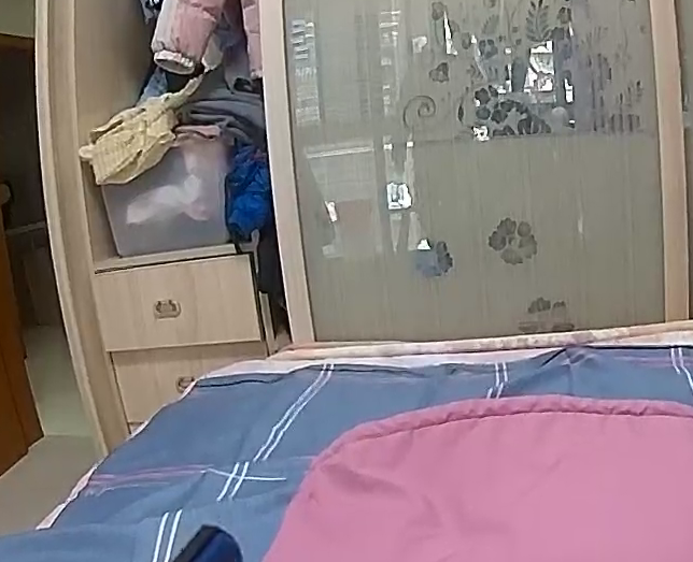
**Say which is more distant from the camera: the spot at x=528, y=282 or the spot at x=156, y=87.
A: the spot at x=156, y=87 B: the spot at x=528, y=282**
A: the spot at x=156, y=87

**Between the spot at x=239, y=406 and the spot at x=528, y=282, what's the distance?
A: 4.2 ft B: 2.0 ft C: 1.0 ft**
B: 2.0 ft

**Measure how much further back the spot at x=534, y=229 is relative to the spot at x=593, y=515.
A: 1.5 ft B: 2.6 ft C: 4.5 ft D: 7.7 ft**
B: 2.6 ft

